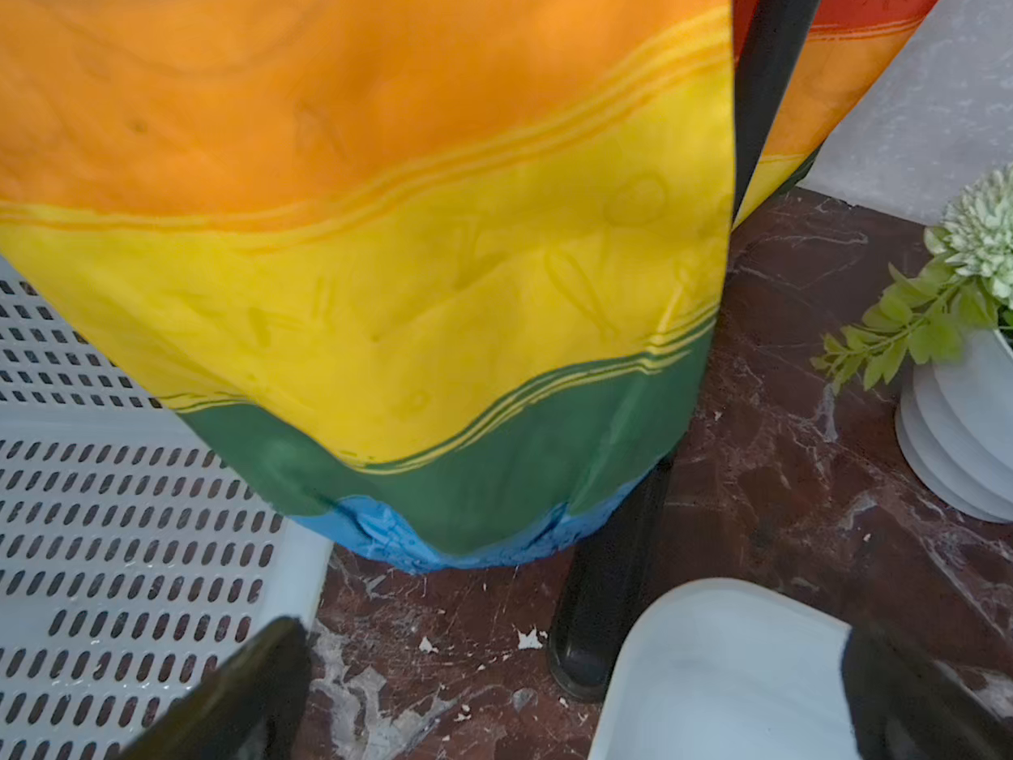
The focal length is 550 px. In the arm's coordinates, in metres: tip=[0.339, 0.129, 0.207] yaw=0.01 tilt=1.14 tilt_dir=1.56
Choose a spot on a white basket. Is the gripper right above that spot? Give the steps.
White basket: at (52, 560)
Where the gripper would land: (550, 739)
Offset right in the picture ≈ -0.249 m
Offset up in the picture ≈ 0.063 m
Picture right, in the arm's axes = (cos(yaw), sin(yaw)) = (cos(0.01), sin(0.01)) = (1.000, 0.010)
Picture up, in the arm's axes = (-sin(yaw), cos(yaw)) = (-0.010, 1.000)
Move = offset right × picture right + offset up × picture up = -0.249 × (1.000, 0.010) + 0.063 × (-0.010, 1.000) = (-0.250, 0.061) m
New position = tip + move = (0.339, 0.129) + (-0.250, 0.061) = (0.089, 0.190) m
Distance to move = √((-0.250)² + 0.061²) = 0.257 m
Lined up (within 0.02 m)? 0.257 ≥ 0.02, so no
